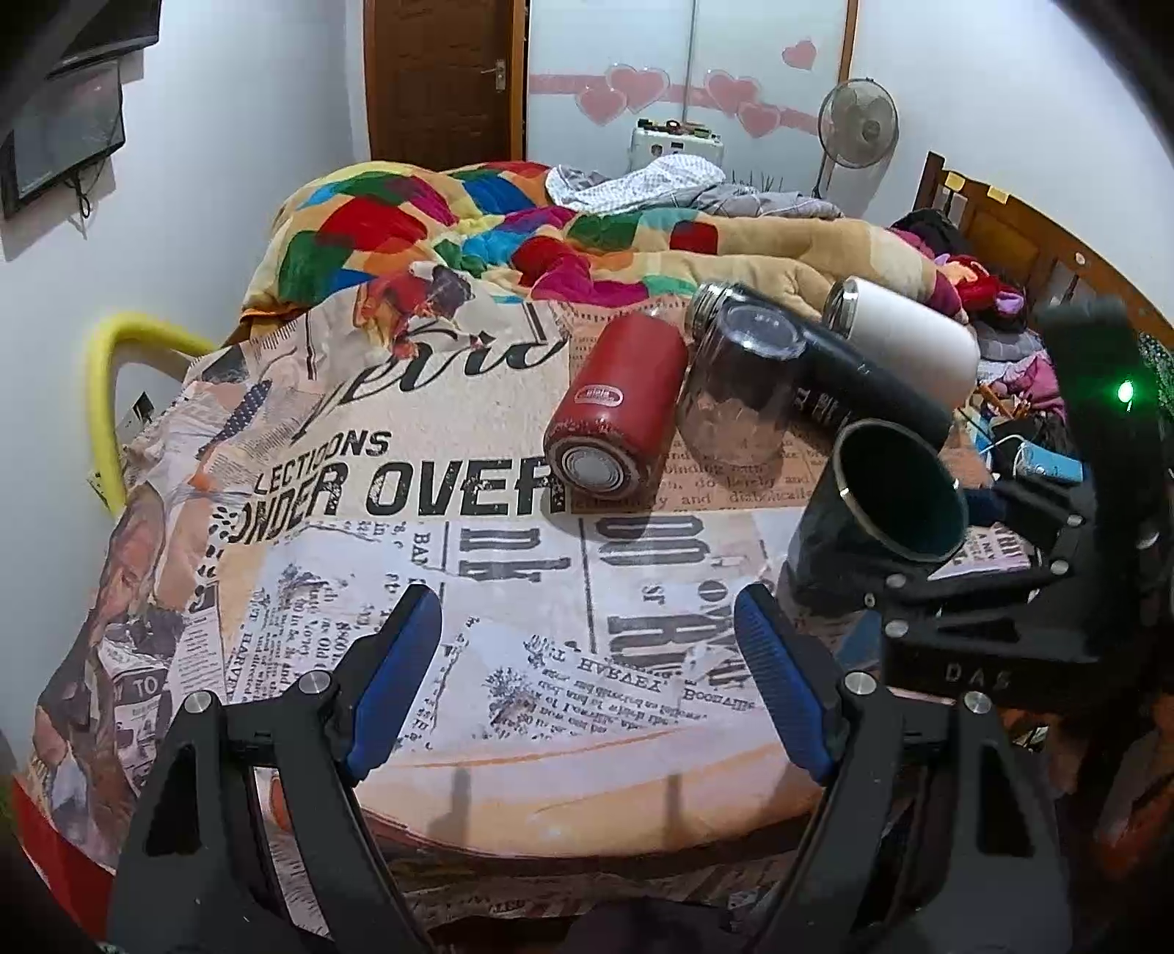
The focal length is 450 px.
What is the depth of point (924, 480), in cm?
16.8
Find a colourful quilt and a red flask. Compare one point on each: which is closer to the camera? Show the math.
Colourful quilt: pixel (478, 219), depth ≈ 75.5 cm
Red flask: pixel (621, 408), depth ≈ 21.3 cm
Compare the depths: 21.3 < 75.5
Closer: red flask
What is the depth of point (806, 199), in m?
0.689
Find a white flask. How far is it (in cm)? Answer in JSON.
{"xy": [910, 338], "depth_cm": 27.0}
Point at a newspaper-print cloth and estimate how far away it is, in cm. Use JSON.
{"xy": [513, 557], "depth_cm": 22.8}
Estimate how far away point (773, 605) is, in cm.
10.1
